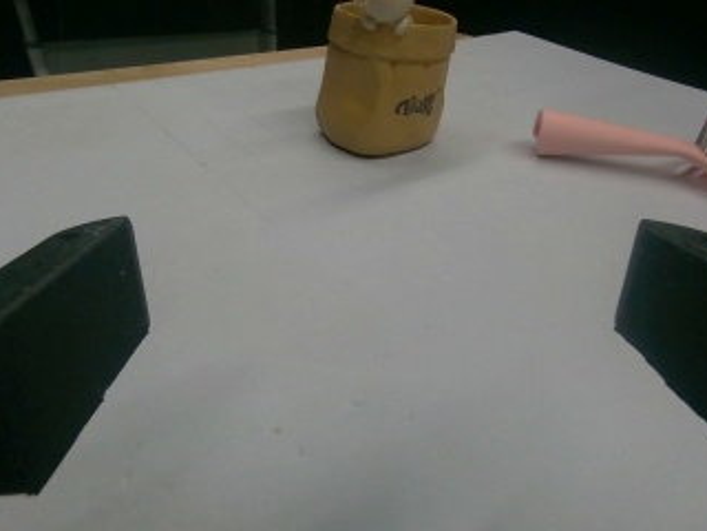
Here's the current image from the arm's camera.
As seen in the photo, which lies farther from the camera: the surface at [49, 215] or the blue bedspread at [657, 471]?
I can't answer that: there isn't a blue bedspread in the photo.

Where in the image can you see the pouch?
[383, 94]

